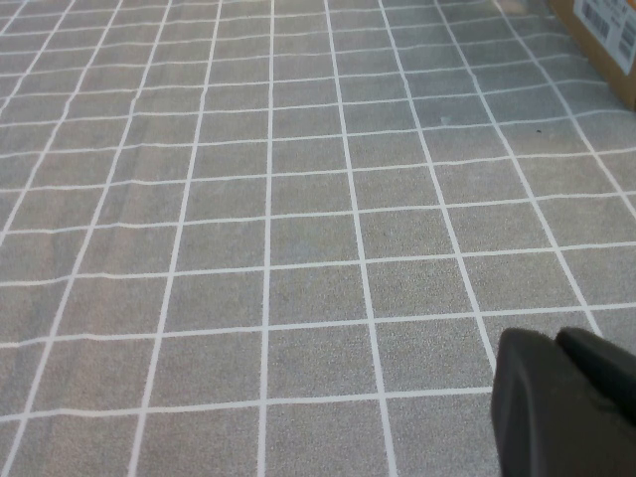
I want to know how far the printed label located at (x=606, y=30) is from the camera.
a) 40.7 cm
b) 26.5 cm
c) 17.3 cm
a
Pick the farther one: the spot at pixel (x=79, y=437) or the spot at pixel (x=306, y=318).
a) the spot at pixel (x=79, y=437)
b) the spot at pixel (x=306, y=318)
b
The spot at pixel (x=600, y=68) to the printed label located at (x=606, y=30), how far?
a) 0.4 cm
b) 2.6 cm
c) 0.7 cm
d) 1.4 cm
b
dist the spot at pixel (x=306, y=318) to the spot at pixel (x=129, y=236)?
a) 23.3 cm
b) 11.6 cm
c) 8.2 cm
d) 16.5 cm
b
